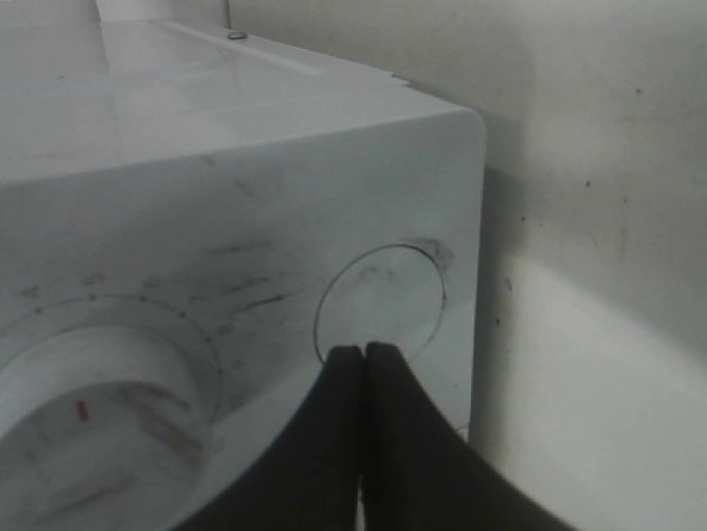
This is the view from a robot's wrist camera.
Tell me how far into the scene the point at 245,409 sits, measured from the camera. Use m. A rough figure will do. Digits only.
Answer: 0.13
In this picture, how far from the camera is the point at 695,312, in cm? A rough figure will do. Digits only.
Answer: 12
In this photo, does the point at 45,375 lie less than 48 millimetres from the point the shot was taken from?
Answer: No
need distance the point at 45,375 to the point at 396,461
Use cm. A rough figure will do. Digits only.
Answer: 6
